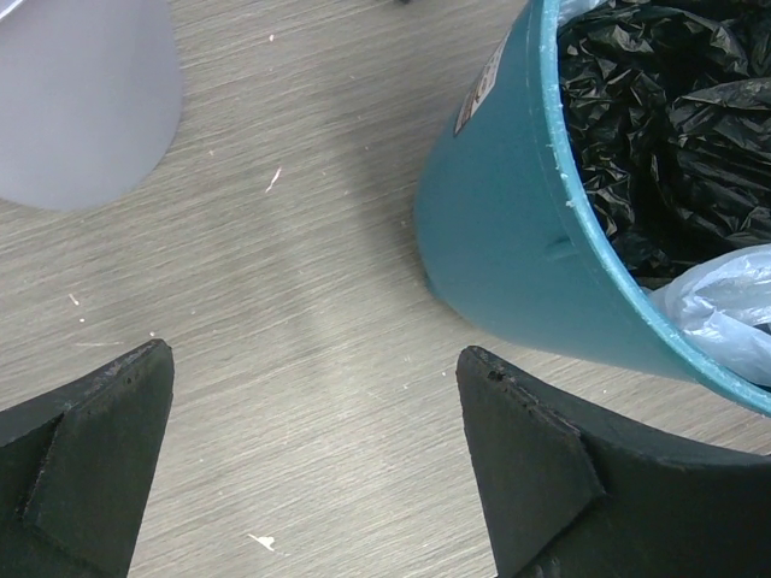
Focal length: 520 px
If the gripper is at the image centre, which way, right or left, must it move in the image to reach the trash bin at (9, 95)?
=> left
If the trash bag at (696, 87) were nudged toward the picture's centre line, which way would it travel, left or right?
=> left
If this photo were cut into a left photo and a right photo, which one, left or right, would the trash bin at (9, 95) mostly fit into?
=> left
